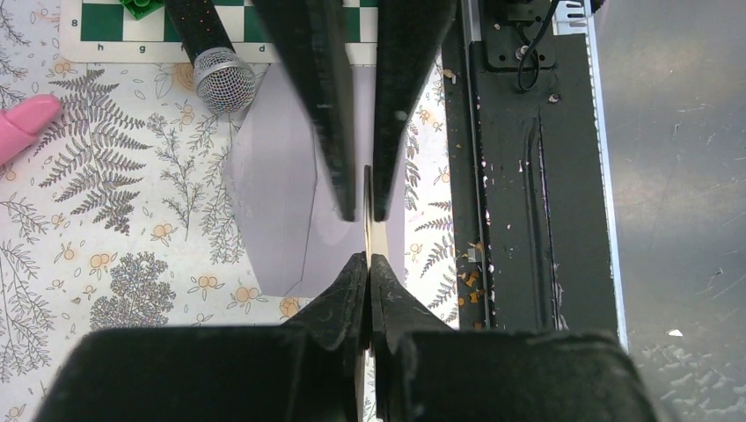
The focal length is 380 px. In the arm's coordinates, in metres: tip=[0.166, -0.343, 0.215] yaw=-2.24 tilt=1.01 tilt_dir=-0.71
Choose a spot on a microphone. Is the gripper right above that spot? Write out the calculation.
Microphone: pixel (223, 74)
Going straight down, the gripper lands at: (358, 264)
Offset right in the image ≈ -0.112 m
Offset up in the image ≈ 0.153 m
Image right, in the arm's axes = (cos(yaw), sin(yaw)) = (cos(-2.24), sin(-2.24)) = (-0.620, -0.784)
Image up, in the arm's axes = (-sin(yaw), cos(yaw)) = (0.784, -0.620)
Move = offset right * image right + offset up * image up = -0.112 * (-0.620, -0.784) + 0.153 * (0.784, -0.620) = (0.189, -0.007) m
Goal = tip + move = (0.166, -0.343) + (0.189, -0.007) = (0.355, -0.350) m
Length of the move = sqrt(0.189^2 + (-0.007)^2) = 0.189 m
Lined up (within 0.02 m)? 0.189 >= 0.02, so no
